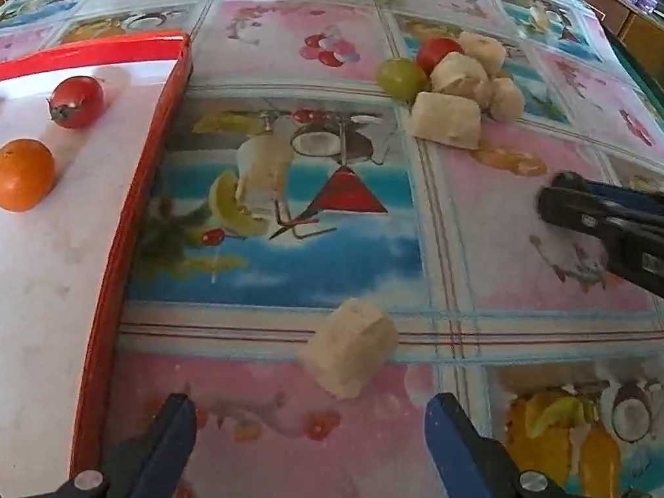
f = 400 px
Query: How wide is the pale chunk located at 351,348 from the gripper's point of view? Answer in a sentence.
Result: It measures about 32 millimeters.
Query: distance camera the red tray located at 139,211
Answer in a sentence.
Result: I'd say 143 millimeters.
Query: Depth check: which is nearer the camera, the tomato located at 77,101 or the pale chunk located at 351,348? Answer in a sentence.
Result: The pale chunk is closest.
